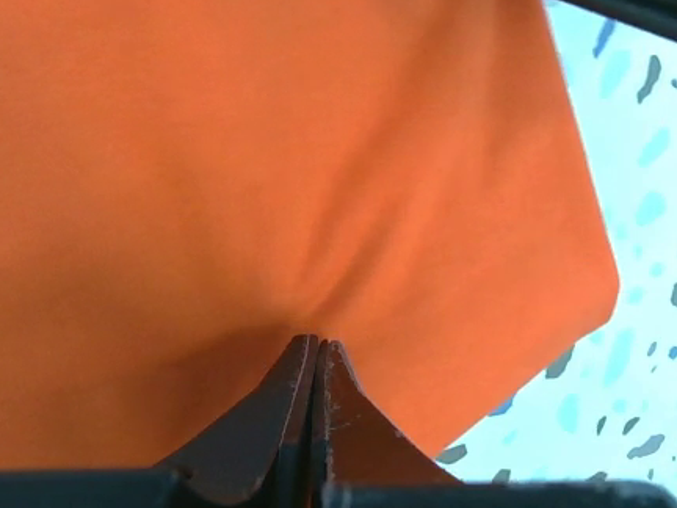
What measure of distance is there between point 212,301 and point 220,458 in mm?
62

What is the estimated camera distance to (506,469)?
254mm

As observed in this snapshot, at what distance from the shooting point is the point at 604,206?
24.0 centimetres

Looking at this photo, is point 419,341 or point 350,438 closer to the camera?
point 350,438

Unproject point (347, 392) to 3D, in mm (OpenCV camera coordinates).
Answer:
(1, 24, 104)

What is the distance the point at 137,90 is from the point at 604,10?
88 millimetres

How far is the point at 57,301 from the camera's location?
0.12 m

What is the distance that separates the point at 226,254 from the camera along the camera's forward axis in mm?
136

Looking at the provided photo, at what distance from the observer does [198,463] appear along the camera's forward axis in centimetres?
7.6

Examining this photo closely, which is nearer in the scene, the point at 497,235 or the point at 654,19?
the point at 654,19

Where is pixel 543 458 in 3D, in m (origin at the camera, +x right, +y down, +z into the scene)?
(0.089, 0.089, 0.265)

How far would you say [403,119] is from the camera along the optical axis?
0.504ft

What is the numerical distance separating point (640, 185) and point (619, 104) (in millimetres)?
39

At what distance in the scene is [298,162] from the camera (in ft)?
0.47

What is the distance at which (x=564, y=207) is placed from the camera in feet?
0.62

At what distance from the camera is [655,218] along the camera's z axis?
0.26 meters

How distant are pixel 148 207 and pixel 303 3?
5.7cm

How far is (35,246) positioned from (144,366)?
0.110 feet

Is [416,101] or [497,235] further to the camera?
[497,235]

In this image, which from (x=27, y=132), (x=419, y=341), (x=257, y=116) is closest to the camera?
(x=27, y=132)

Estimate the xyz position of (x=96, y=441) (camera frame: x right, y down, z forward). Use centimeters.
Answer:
(-5.1, 4.0, 13.0)

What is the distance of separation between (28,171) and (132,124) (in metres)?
0.02

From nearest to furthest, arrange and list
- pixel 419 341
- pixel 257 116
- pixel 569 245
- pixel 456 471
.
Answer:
pixel 257 116 → pixel 419 341 → pixel 569 245 → pixel 456 471
